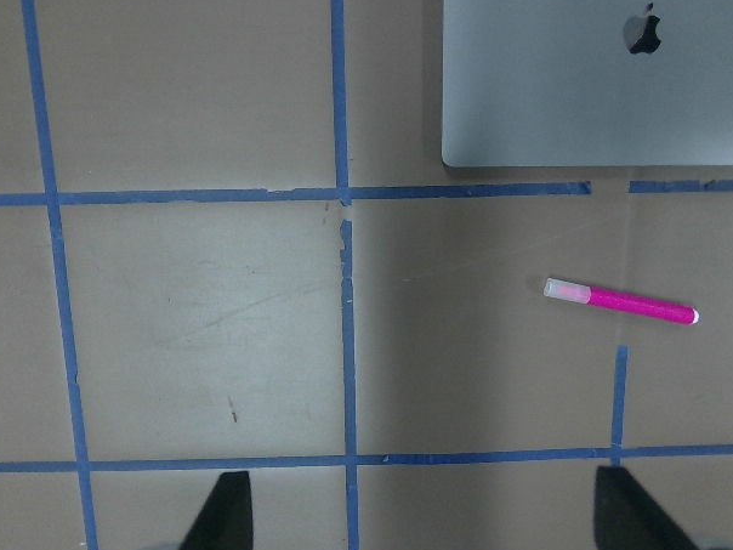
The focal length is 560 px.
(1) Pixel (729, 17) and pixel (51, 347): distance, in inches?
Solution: 24.4 inches.
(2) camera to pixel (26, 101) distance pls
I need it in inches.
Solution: 17.8 inches.
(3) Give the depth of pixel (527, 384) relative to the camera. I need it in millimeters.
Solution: 497 millimeters.
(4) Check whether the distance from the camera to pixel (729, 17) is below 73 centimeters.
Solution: Yes.
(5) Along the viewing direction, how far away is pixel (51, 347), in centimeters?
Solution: 49.2 centimeters.
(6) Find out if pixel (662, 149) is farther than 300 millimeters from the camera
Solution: Yes.
